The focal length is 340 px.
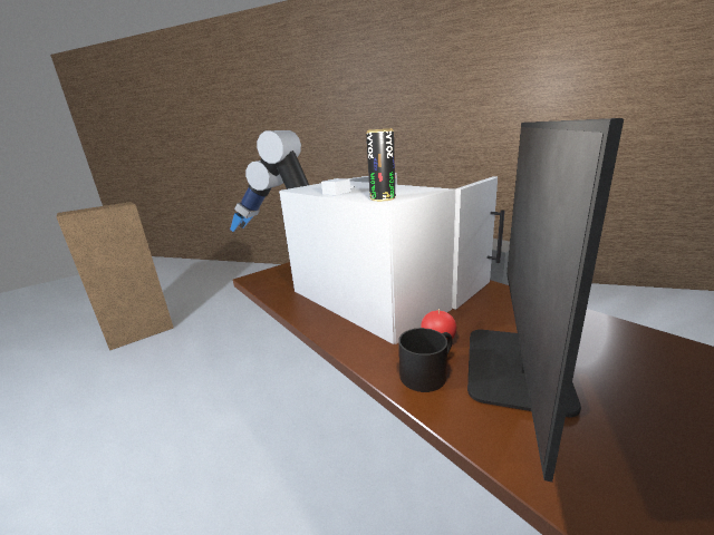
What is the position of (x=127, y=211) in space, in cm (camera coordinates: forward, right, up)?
(240.5, -161.6, 39.7)

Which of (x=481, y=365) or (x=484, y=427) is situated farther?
(x=481, y=365)

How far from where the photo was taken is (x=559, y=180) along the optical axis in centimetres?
36.8

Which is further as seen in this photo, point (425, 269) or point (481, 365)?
point (425, 269)

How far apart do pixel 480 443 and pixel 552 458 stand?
0.517 feet

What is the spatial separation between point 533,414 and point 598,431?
0.494 ft

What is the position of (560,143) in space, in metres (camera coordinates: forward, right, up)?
(0.372, 0.222, 0.136)

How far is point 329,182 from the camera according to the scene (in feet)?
2.577

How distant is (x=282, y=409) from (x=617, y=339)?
162.9 centimetres

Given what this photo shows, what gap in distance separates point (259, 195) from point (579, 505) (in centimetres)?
115.7

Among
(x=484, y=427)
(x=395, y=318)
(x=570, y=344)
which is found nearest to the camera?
(x=570, y=344)

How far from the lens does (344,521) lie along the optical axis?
51.50 inches

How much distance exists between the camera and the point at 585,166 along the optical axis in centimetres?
28.3

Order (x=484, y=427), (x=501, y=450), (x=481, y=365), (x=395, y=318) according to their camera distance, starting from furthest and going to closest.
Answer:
(x=395, y=318) > (x=481, y=365) > (x=484, y=427) > (x=501, y=450)

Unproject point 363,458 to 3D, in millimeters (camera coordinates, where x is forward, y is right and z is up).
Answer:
(1553, 28, -871)

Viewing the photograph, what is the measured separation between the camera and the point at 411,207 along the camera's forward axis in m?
0.669

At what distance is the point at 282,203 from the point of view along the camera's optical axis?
93.0 centimetres

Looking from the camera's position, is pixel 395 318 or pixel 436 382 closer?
pixel 436 382

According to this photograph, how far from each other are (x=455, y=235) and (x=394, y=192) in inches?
8.04

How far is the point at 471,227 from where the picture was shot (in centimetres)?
82.7

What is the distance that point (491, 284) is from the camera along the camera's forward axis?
38.57 inches

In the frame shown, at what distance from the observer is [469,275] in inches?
34.42
